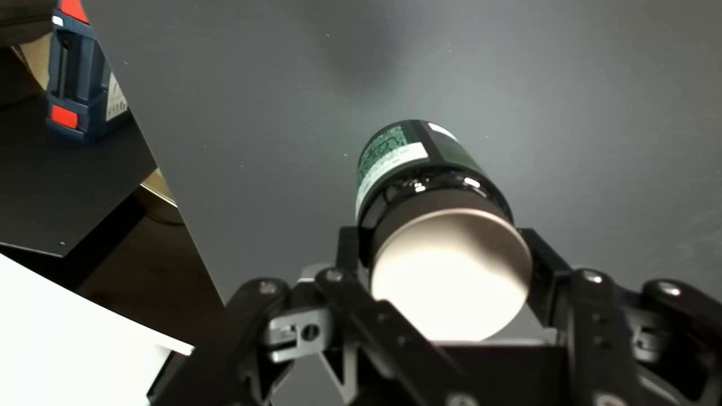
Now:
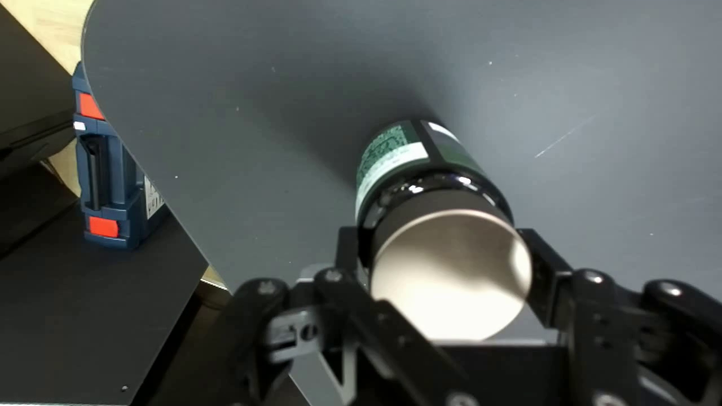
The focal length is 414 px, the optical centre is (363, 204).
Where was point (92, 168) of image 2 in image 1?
[63, 60]
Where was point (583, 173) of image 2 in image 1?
[384, 118]
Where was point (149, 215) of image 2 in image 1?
[108, 117]
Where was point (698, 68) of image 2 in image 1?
[449, 66]
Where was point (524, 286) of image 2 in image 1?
moved
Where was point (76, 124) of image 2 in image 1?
[55, 18]
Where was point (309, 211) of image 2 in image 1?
[213, 106]
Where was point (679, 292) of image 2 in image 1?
on the gripper
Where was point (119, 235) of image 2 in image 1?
[78, 128]
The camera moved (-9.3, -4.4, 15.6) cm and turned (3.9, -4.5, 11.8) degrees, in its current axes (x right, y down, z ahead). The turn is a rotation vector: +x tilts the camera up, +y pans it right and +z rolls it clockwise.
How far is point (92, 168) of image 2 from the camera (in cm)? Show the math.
In image 1: (63, 60)
Lens distortion: small
Corrected for the turn = (63, 60) rotated by (-3.9, 4.5, -11.8) degrees = (96, 154)
Parallax in y = 154 − 168 = -14 px
Pixels from centre = 154 − 204 = -50 px
Depth = (focal length × move down − pixels from centre × move ahead) ÷ parallax = (414 × (-4.4) − (-50) × 15.6) ÷ (-14) = (-1821.6 − (-780)) ÷ (-14) = -1041.6 ÷ (-14) = 74.4 cm
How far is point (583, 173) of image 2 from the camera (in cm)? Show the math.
In image 1: (384, 118)
Lens distortion: small
Corrected for the turn = (384, 118) rotated by (-3.9, 4.5, -11.8) degrees = (401, 141)
Parallax in x = 401 − 583 = -182 px
Pixels from centre = 401 − 363 = 38 px
Depth = (focal length × move right − pixels from centre × move ahead) ÷ parallax = (414 × (-9.3) − 38 × 15.6) ÷ (-182) = (-3850.2 − 592.8) ÷ (-182) = -4443 ÷ (-182) = 24.4 cm
